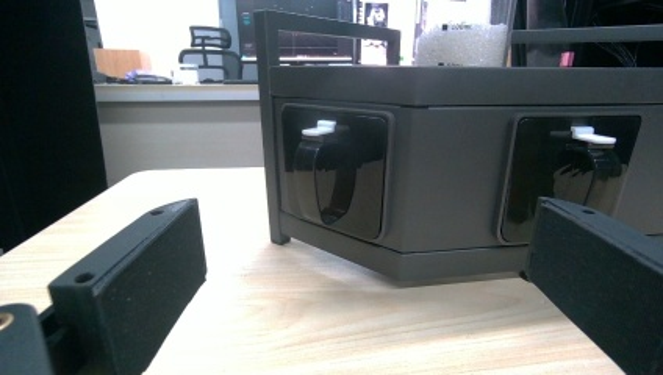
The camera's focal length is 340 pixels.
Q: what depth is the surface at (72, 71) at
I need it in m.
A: About 1.159 m
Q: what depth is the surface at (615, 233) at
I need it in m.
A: About 0.075 m
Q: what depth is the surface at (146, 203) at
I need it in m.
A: About 0.423 m
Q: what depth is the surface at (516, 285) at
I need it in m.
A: About 0.260 m
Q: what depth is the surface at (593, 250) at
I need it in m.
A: About 0.077 m
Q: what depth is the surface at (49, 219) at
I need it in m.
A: About 1.229 m
